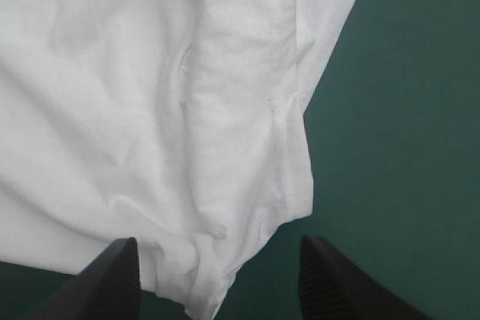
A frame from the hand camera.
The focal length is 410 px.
Input: Before grasping the white fabric at [118, 105], what lateral and vertical alignment move is needed (centimeters)?
Output: 6.3 cm left, 0.7 cm up
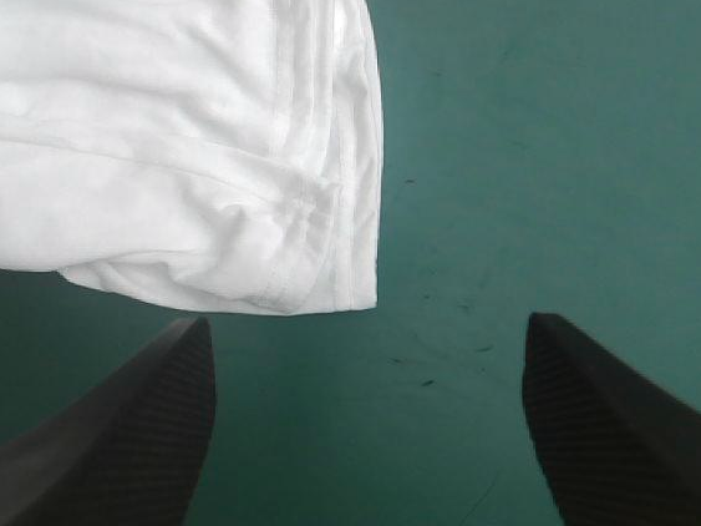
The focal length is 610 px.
Input: Before grasping the white fabric at [171, 126], what lateral and vertical alignment move is needed (centimeters)?
Output: 9.0 cm left, 0.1 cm up
